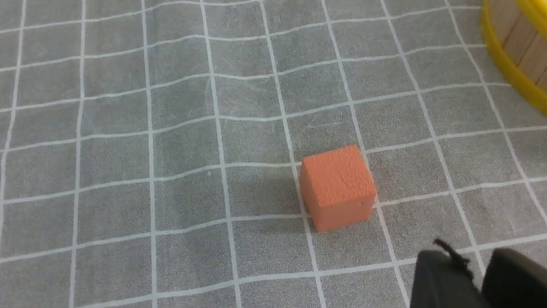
Prompt: Guess how far the orange cube is from the lens. Give it in cm. Leave out the unit. Write N/A for anything that's not in the picture.
Response: 31

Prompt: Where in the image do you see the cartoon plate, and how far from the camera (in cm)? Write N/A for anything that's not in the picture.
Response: N/A

Prompt: Point to the cloth, then give the depth in cm. Write N/A for anything that's not in the picture.
Response: (112, 111), 38cm

